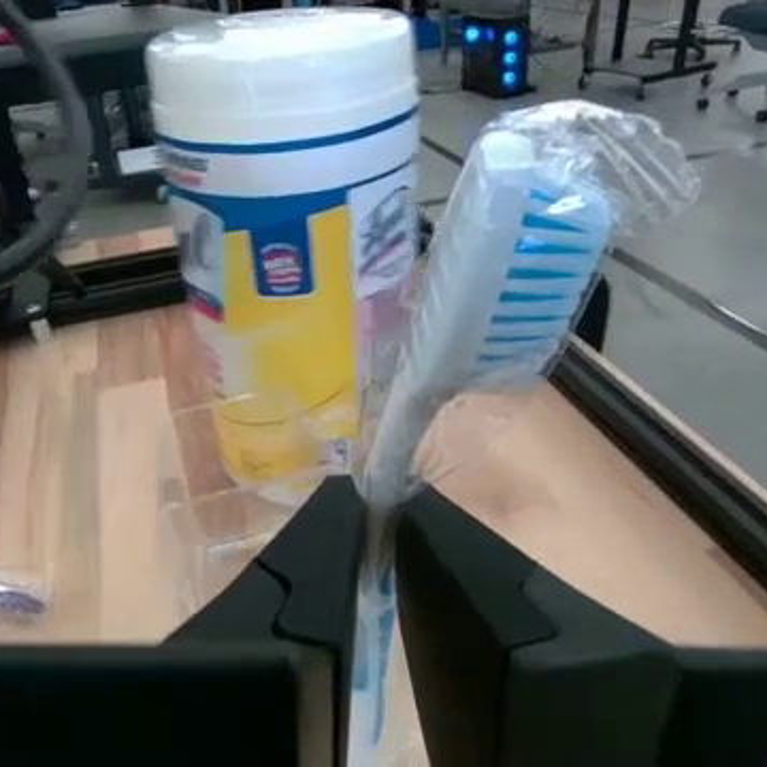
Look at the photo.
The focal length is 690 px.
How far does the white cap located at (273, 75) lie from the point of view of this shot?
A: 500 millimeters B: 117 millimeters C: 242 millimeters
C: 242 millimeters
Exercise: find the lateral displacement from the fingertips to the white cap located at (273, 75).
A: right: 23 millimeters B: left: 23 millimeters
B: left: 23 millimeters
